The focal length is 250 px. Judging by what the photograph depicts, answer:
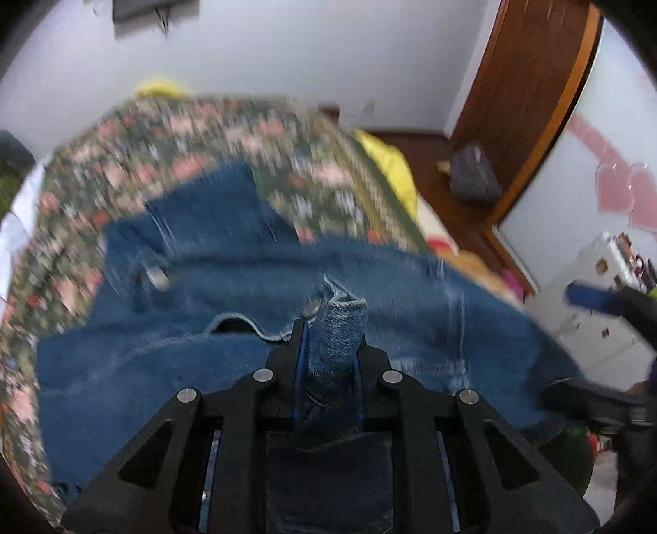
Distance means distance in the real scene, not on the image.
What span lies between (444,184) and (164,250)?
156.9 centimetres

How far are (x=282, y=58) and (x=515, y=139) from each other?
1572 mm

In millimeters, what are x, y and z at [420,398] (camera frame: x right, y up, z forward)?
(28, -41, 65)

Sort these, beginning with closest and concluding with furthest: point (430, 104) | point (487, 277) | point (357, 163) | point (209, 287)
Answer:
point (209, 287), point (487, 277), point (357, 163), point (430, 104)

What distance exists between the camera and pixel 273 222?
0.23 m

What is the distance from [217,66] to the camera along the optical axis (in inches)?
33.53

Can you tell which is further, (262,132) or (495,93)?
(495,93)

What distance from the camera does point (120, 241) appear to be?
0.20 meters

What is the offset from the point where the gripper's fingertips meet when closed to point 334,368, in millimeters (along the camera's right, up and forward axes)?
(2, -6, -37)

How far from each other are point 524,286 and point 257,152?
4.334ft

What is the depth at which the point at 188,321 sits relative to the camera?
0.625ft

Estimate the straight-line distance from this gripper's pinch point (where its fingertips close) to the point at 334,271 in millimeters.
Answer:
89

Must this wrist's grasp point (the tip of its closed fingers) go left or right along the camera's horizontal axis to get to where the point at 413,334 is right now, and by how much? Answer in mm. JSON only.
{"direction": "right", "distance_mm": 66}

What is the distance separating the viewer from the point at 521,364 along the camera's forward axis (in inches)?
6.34

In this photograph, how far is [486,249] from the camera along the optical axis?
3.726ft

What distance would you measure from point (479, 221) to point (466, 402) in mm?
1475

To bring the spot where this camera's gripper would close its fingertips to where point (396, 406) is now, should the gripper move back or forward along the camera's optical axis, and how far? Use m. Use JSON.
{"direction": "back", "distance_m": 0.064}

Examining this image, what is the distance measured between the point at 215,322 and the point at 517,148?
195.3 centimetres

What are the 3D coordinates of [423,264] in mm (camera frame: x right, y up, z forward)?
(90, 0, 228)

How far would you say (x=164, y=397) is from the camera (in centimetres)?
12.8

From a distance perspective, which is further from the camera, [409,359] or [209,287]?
[209,287]

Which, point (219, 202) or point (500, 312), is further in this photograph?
point (219, 202)

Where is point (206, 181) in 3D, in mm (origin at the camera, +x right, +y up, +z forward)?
(-118, 79, 213)

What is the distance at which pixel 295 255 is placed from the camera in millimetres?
215

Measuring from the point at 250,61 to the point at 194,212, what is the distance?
1.21m

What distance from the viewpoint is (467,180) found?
123.9cm

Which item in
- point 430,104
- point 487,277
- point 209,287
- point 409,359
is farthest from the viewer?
point 430,104
